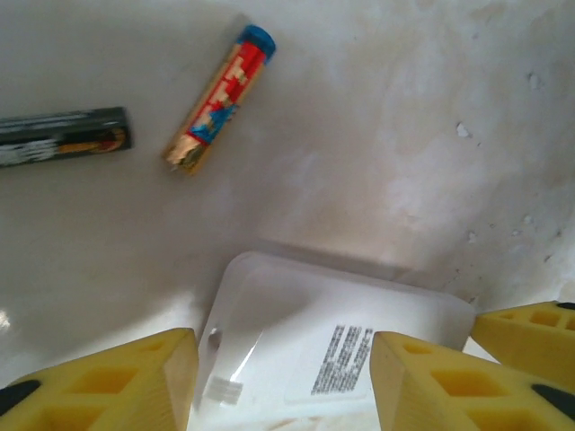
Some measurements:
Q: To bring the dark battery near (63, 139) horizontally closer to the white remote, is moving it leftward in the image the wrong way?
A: Yes
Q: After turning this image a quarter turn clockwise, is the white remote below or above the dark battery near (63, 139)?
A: Below
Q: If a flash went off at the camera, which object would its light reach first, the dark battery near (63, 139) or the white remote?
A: The dark battery
